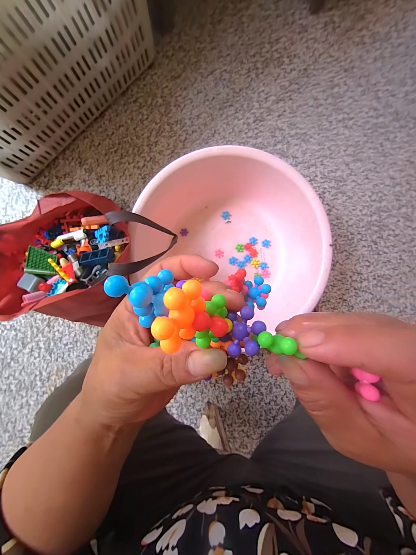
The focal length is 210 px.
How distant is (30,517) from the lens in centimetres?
15.7

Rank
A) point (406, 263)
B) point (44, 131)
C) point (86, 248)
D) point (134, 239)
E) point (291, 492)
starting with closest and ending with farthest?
point (291, 492) → point (86, 248) → point (134, 239) → point (44, 131) → point (406, 263)

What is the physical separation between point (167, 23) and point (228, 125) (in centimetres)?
37.6

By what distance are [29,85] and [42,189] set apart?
1.017ft

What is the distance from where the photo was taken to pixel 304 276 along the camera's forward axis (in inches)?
23.25

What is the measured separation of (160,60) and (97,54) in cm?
25.7

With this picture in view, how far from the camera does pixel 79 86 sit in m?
0.554

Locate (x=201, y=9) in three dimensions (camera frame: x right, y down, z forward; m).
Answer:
(-0.023, -0.882, 0.687)

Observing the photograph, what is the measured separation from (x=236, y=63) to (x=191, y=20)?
0.208 m

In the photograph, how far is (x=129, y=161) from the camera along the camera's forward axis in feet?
2.253

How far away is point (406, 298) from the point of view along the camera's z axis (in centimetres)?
66.9

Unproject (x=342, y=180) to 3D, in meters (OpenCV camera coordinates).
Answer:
(0.435, -0.313, 0.675)

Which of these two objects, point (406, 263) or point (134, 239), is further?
point (406, 263)

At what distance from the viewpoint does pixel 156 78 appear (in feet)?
2.254

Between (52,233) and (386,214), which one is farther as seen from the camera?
(386,214)

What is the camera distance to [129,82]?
658mm

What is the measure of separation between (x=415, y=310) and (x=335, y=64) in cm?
84.2

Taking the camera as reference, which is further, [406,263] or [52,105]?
[406,263]

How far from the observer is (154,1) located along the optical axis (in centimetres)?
62.7

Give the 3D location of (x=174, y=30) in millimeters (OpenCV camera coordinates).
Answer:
(-111, -808, 683)

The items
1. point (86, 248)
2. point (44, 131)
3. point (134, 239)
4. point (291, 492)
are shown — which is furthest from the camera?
point (44, 131)

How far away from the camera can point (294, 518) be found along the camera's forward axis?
204 mm

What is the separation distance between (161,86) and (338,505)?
105.8 cm
